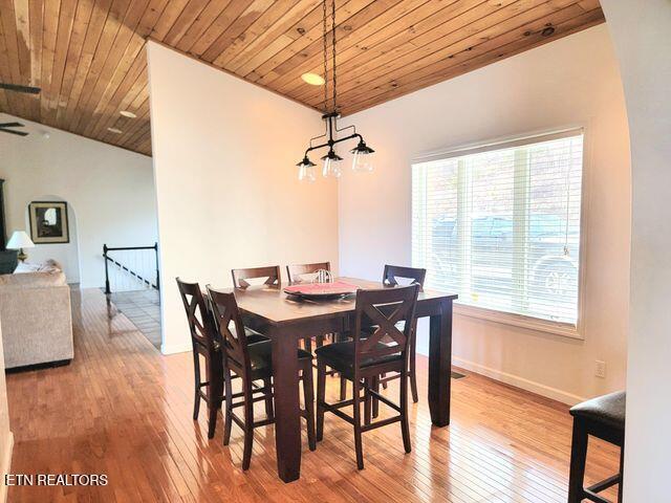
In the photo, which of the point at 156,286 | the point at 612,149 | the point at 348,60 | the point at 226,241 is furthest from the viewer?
the point at 156,286

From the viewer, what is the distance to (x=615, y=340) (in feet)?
9.04

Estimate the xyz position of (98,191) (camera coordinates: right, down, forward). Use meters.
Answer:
(-5.15, -1.31, 9.02)

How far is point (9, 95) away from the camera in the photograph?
666 cm

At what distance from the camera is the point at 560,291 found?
3.05 m

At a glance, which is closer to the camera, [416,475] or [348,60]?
[416,475]

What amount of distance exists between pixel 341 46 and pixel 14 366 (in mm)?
4083

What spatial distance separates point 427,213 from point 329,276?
1.40 m

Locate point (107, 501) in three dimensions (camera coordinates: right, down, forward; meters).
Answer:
(-1.09, 1.20, 1.99)

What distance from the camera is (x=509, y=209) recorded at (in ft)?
11.0

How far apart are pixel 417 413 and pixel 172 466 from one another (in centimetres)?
161

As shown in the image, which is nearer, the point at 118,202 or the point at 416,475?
the point at 416,475

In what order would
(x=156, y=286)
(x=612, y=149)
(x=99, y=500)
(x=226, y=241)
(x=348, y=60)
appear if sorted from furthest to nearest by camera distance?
(x=156, y=286) > (x=226, y=241) > (x=348, y=60) > (x=612, y=149) > (x=99, y=500)

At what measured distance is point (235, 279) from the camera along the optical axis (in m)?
3.28

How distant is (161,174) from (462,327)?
331cm

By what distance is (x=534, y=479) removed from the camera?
2156mm

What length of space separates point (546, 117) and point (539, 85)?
256mm

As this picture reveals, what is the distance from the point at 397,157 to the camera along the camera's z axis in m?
4.37

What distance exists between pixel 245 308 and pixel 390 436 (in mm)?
1218

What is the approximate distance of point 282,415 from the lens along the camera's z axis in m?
2.15

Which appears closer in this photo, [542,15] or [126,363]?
[542,15]

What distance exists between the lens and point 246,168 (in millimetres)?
4758

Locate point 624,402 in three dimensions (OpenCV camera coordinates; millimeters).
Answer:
(1154, 605, 1661)
